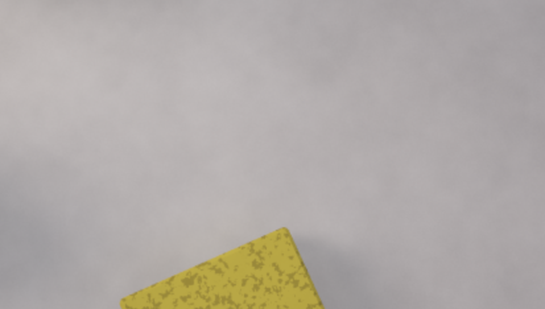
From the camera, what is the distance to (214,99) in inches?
19.73

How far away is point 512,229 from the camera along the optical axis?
0.510 meters

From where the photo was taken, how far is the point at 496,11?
0.530 metres

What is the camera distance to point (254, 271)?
461 mm

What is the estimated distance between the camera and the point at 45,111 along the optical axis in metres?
0.488

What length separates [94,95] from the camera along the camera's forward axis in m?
0.493

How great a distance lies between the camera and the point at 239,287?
18.07 inches

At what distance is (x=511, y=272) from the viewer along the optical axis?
506mm
